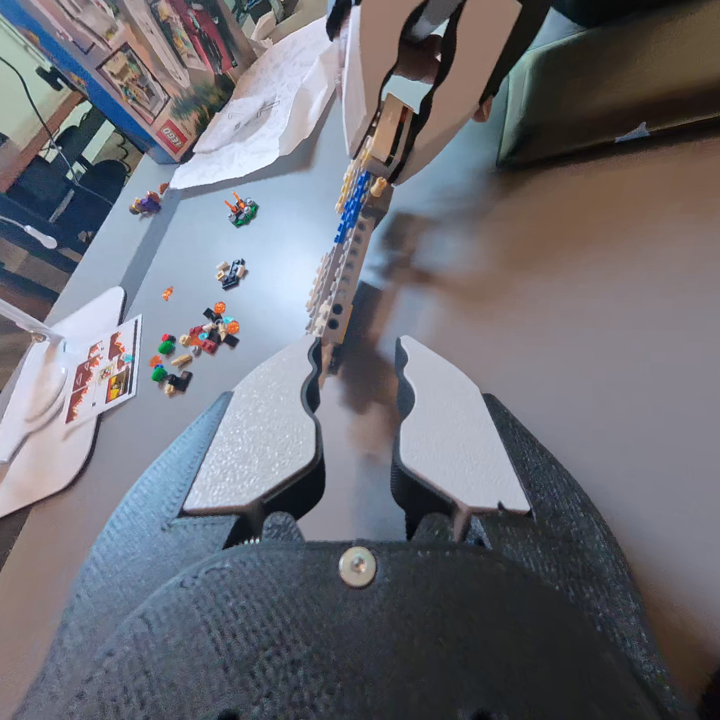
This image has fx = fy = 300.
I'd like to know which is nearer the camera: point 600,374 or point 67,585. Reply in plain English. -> That's point 600,374.
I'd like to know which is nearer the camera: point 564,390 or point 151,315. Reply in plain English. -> That's point 564,390.
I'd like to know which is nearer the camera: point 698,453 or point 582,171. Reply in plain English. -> That's point 698,453.
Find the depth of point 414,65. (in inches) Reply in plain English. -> It's about 7.5 inches away.
